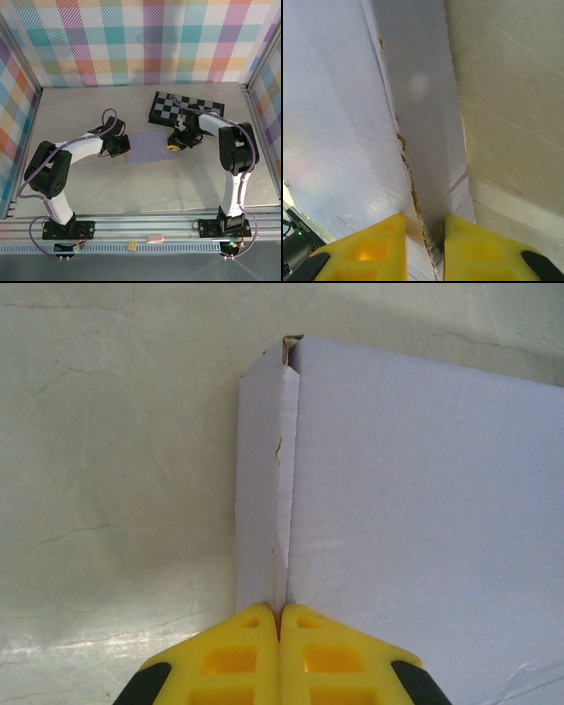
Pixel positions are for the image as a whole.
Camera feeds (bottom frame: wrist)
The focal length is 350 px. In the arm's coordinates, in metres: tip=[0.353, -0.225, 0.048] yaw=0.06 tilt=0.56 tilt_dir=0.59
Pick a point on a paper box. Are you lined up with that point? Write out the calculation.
Paper box: pixel (424, 511)
Where the gripper would land: (247, 593)
Error right in the picture ~ 0.051 m
Error up in the picture ~ 0.025 m
Picture right, in the arm's axes = (cos(yaw), sin(yaw)) = (cos(0.06), sin(0.06)) = (0.998, 0.060)
Picture up, in the arm's axes = (-sin(yaw), cos(yaw)) = (-0.060, 0.998)
Move = error right * picture right + error up * picture up = 0.051 * (0.998, 0.060) + 0.025 * (-0.060, 0.998) = (0.049, 0.028) m
New position = tip + move = (0.353, -0.225) + (0.049, 0.028) = (0.402, -0.197) m
Length of the move = sqrt(0.049**2 + 0.028**2) = 0.056 m
Lined up (within 0.02 m)? 0.056 >= 0.02, so no
